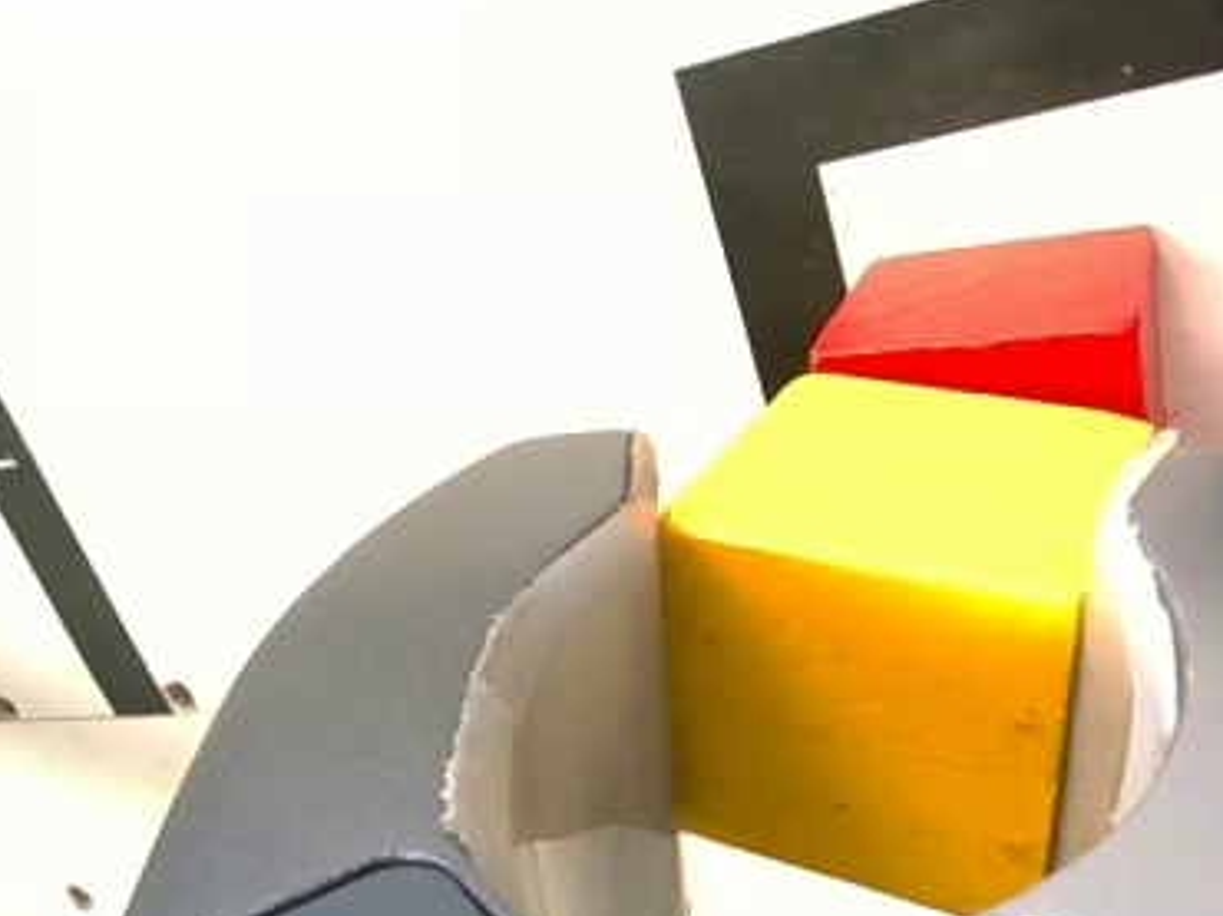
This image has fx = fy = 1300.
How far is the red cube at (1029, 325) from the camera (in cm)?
16.5
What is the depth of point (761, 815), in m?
0.119
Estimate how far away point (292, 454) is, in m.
0.257
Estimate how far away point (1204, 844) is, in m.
0.066
